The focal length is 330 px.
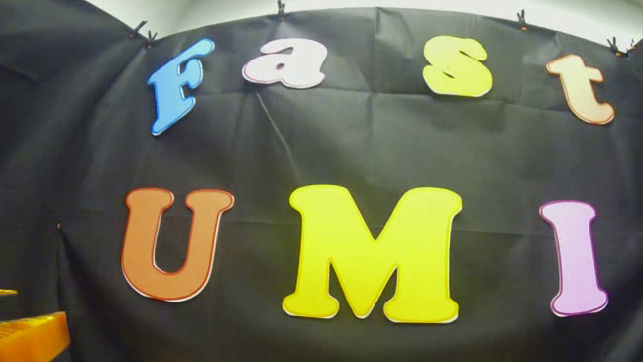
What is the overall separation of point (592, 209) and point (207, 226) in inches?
36.47

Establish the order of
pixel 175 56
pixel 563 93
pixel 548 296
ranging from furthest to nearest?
pixel 175 56 → pixel 563 93 → pixel 548 296

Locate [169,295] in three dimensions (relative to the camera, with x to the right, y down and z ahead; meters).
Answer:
(-0.358, 0.280, 0.632)

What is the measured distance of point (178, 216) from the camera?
697 mm

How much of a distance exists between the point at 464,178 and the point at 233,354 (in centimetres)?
67.9

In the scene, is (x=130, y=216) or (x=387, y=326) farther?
(x=130, y=216)

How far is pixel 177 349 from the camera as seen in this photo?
0.600 m

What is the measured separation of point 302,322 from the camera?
1.902 ft

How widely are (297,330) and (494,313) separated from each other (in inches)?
16.19

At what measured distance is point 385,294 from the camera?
22.81 inches

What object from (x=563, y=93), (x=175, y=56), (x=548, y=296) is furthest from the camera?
(x=175, y=56)

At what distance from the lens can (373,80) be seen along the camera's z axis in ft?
2.619

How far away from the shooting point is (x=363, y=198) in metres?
0.664

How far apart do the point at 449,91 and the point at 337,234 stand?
1.664 feet

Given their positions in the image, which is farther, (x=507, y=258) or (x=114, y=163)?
(x=114, y=163)

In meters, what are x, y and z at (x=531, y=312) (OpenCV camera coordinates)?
(0.442, 0.298, 0.507)

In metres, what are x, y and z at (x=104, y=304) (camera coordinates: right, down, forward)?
(-0.600, 0.339, 0.651)

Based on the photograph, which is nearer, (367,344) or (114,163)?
(367,344)

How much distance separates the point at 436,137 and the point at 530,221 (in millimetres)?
309

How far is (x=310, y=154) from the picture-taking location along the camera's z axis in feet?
2.372

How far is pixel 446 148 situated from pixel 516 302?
42.2 centimetres

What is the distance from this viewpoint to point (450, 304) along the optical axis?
0.546 metres

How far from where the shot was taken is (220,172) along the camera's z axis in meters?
0.733
